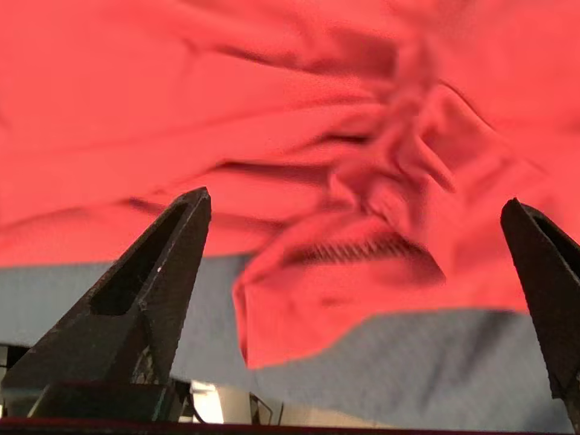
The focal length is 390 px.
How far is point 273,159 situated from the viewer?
0.197 m

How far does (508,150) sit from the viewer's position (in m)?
0.197

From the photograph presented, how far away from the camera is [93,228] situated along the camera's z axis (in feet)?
0.661

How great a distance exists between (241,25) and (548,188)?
0.595 ft

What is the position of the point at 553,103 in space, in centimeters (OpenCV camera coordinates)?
(13.8, -6.0, 19.2)

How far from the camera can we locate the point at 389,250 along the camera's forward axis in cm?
20.9

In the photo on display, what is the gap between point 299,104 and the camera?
19.0 cm

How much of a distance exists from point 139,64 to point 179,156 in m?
0.044

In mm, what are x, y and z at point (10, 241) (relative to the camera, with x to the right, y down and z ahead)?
(-136, 12, 202)

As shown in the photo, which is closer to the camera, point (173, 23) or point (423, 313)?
point (173, 23)

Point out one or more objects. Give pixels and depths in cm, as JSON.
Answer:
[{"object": "garment", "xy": [322, 121], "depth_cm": 19.1}]

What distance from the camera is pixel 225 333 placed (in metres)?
0.220

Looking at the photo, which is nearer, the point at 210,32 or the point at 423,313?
the point at 210,32

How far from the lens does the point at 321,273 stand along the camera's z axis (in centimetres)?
21.1

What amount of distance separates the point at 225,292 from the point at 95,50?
0.131 meters

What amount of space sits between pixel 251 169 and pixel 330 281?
74 millimetres

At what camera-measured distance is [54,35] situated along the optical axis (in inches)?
7.04
